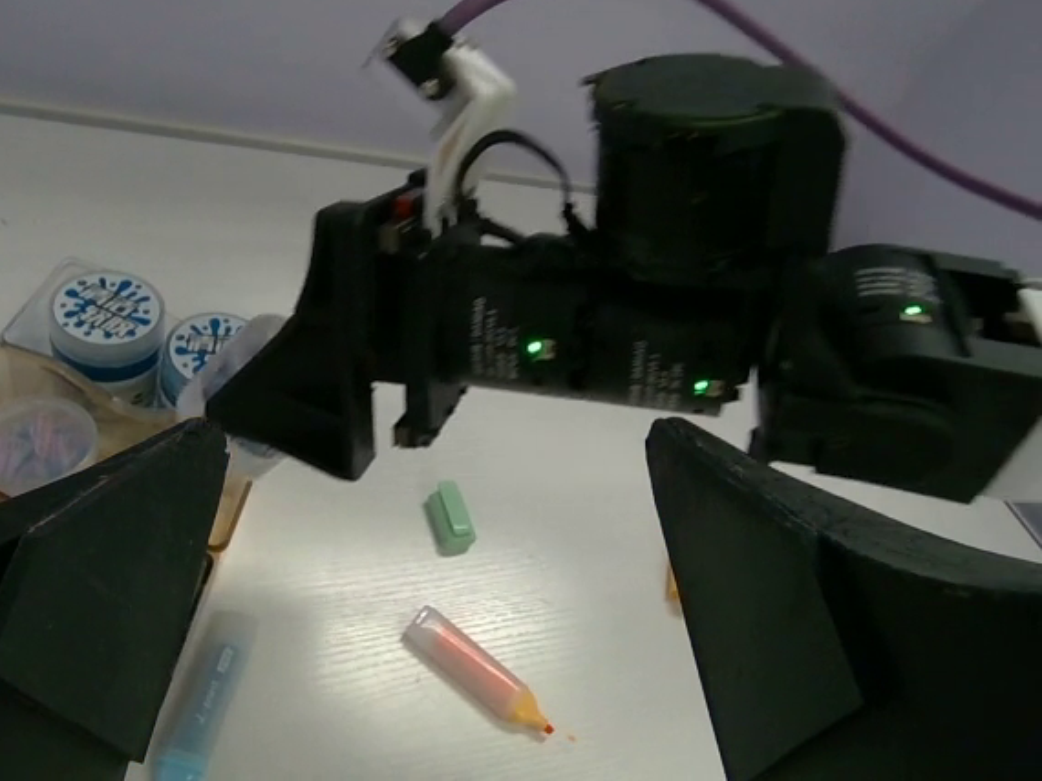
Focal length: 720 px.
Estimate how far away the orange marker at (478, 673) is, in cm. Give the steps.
Actual span ≈ 10.1 cm
Edges: (415, 620), (549, 733)
Span in pixels = √((549 − 415)² + (733 − 620)²) = 175 px
Distance = focal length × actual span / span in pixels = 720 × 10.1 / 175 = 41.6 cm
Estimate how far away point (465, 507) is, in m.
0.48
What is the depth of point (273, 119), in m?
0.72
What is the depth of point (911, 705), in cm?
6.4
